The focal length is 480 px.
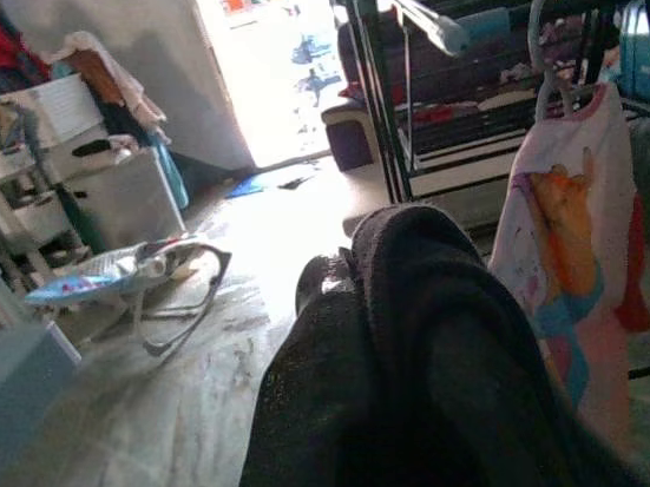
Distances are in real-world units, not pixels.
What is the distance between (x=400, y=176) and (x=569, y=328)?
2.705ft

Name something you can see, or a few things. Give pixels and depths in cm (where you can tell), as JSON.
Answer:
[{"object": "baby bouncer", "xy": [120, 277], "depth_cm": 149.0}, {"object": "cloth", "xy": [439, 379]}]

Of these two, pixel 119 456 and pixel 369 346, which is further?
pixel 119 456

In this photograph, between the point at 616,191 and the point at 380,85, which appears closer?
the point at 616,191

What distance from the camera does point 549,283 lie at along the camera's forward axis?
40.1 centimetres

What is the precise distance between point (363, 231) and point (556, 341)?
16.10 inches

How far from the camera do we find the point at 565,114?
42.8 centimetres

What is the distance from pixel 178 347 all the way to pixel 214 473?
556 millimetres

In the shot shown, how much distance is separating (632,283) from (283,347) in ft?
1.929

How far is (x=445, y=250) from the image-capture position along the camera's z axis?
2.80 inches

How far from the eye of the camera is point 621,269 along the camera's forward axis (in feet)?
1.681

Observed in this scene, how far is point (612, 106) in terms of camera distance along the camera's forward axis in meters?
0.485

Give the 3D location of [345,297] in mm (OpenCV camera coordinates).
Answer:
(3, 8, 69)

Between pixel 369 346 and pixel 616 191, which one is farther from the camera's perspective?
pixel 616 191

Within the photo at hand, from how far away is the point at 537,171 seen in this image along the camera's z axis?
1.262ft

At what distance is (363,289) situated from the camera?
69 millimetres

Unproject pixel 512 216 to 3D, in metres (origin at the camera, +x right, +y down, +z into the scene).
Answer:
(0.145, -0.021, 0.361)

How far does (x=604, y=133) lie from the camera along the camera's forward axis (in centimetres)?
47.2
